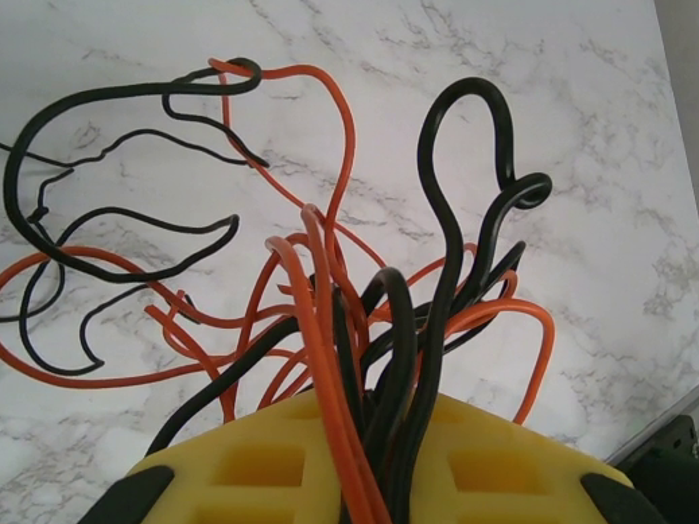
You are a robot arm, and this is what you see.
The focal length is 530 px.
| point (648,20) depth beyond point (571,280) | 15.8 centimeters |
| point (295,20) depth beyond point (148,220) | 5.8 centimeters |
| point (639,282) depth beyond point (98,28) | 26.0 centimeters |
| point (571,280) → point (639,282) length | 11.8 centimeters |
